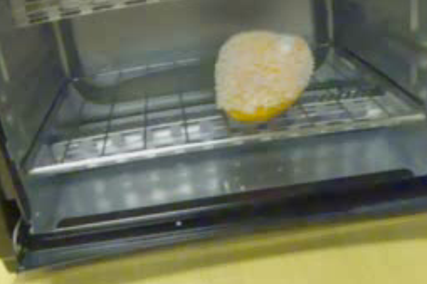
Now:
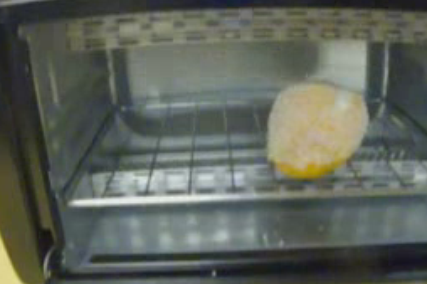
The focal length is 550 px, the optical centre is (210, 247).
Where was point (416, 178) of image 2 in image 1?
[368, 114]
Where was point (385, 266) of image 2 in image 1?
[348, 200]
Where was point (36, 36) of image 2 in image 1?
out of view
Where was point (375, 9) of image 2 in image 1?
out of view
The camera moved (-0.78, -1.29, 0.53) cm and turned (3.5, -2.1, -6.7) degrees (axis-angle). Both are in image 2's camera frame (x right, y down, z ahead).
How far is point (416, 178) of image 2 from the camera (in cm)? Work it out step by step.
Same point in image 1: (368, 114)
Lens distortion: too large to triangulate
Depth ≈ 34.4 cm
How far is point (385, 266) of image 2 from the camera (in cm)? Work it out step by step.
Same point in image 1: (348, 200)
Lens distortion: too large to triangulate
Depth ≈ 32.2 cm
